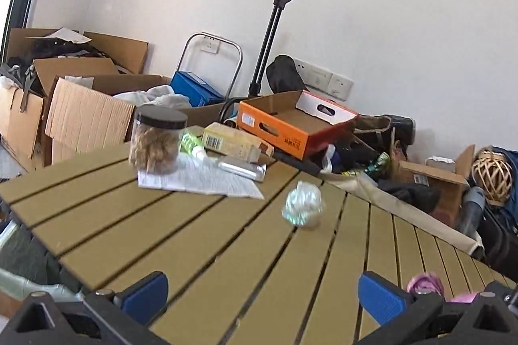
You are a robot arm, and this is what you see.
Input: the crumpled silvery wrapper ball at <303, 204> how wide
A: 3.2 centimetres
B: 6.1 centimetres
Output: B
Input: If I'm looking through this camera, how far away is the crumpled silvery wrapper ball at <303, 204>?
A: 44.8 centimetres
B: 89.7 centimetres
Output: A
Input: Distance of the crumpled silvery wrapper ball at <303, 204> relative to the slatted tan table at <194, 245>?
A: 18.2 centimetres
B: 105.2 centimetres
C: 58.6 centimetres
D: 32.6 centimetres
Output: A
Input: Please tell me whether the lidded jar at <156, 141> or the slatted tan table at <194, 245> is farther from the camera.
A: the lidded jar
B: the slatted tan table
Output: A
